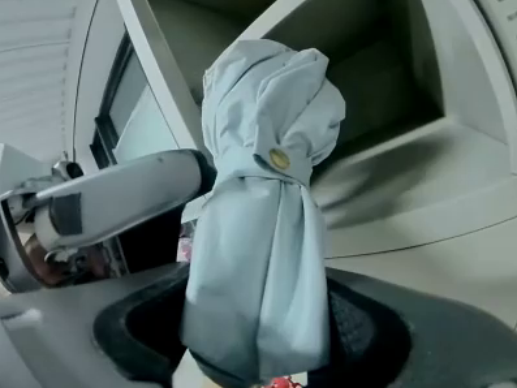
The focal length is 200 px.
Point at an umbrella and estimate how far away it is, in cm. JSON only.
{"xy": [255, 317], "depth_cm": 7.0}
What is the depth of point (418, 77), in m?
0.283
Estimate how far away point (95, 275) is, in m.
0.105
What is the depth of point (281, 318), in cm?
6.8
